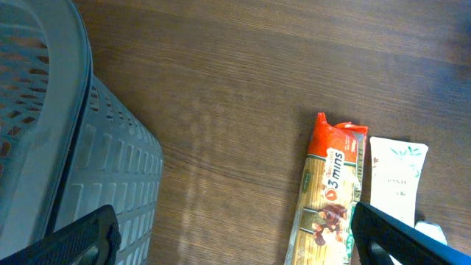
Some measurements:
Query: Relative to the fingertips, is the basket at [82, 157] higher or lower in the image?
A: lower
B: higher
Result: B
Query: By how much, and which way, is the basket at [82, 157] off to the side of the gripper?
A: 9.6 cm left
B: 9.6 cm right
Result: A
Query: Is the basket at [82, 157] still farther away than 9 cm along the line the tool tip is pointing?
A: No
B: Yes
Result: A
